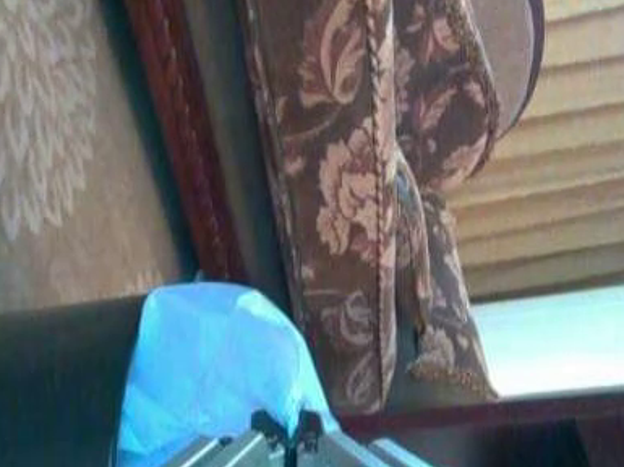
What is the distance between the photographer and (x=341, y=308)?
3.381ft

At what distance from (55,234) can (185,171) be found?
30.4cm

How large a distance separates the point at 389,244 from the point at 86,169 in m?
0.55

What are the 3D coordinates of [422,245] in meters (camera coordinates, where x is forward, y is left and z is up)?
(1.288, -0.258, -0.023)

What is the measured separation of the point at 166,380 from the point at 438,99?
144.0 centimetres

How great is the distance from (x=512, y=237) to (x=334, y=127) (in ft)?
8.33

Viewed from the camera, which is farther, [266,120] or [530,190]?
[530,190]

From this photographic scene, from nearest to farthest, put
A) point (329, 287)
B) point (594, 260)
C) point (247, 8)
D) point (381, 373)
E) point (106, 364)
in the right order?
1. point (106, 364)
2. point (247, 8)
3. point (329, 287)
4. point (381, 373)
5. point (594, 260)

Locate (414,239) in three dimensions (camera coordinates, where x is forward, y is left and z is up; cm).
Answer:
(125.9, -23.3, -1.1)

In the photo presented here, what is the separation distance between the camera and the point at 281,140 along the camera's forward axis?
2.650 feet

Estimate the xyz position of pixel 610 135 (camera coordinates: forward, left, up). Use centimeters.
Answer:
(272.9, -144.3, 35.6)

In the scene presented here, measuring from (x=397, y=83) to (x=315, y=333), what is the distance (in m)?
0.69

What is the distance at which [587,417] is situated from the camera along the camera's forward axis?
2.428ft

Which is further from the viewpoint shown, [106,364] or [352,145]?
[352,145]

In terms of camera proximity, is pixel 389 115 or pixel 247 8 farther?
pixel 389 115

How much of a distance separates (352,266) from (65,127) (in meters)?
0.52

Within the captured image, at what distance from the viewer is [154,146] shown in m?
1.02

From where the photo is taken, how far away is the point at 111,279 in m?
0.81

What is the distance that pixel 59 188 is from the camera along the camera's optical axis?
0.68 meters

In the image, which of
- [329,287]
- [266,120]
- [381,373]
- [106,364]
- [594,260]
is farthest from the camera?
[594,260]

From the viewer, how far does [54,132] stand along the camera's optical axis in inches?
26.71

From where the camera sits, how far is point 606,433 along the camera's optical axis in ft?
2.38

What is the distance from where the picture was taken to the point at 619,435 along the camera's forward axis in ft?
2.37
